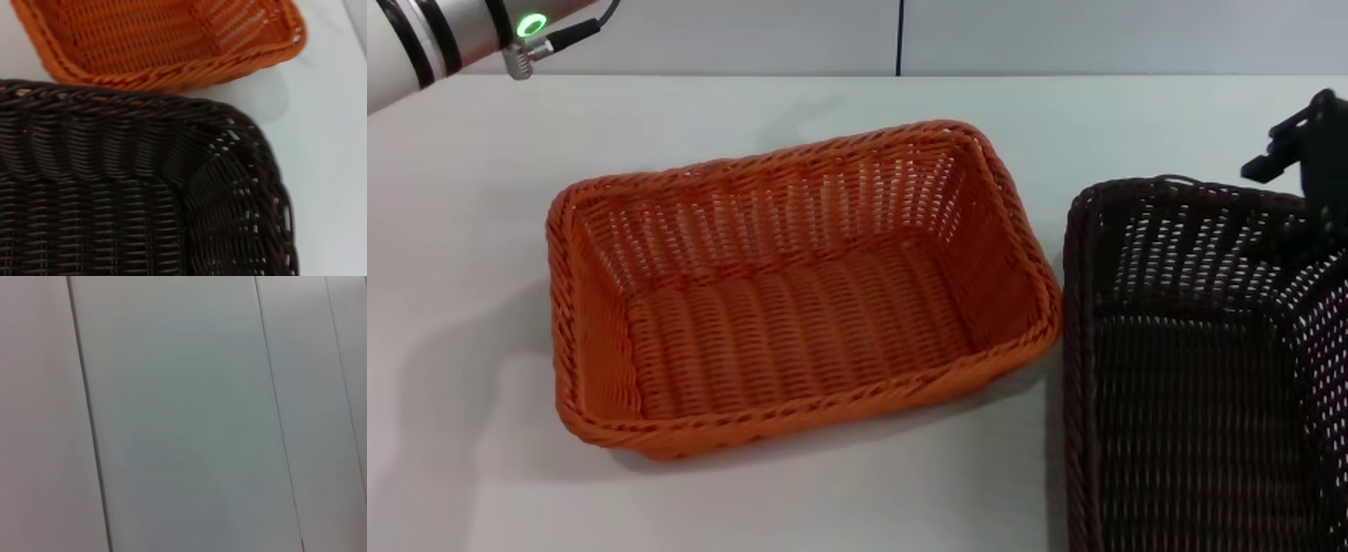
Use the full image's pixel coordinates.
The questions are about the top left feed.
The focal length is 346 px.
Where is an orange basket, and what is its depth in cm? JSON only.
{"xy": [173, 34], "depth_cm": 32.8}
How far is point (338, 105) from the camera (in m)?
0.38
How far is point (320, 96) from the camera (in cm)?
37.3
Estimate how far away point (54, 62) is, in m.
0.21
